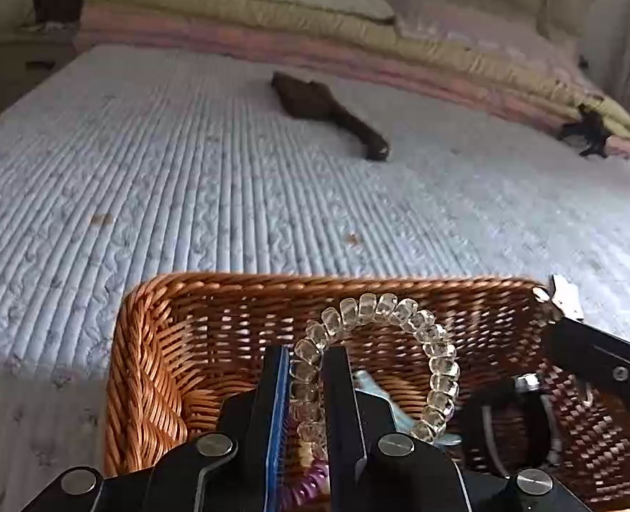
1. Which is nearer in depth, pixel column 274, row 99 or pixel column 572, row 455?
Pixel column 572, row 455
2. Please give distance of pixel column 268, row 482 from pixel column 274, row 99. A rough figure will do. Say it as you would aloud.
Seventy-one centimetres
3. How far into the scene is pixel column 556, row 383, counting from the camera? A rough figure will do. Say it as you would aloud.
Twenty-seven centimetres
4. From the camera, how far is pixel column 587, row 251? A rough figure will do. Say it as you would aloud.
Fifty-four centimetres
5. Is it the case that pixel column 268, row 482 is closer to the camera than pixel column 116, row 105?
Yes
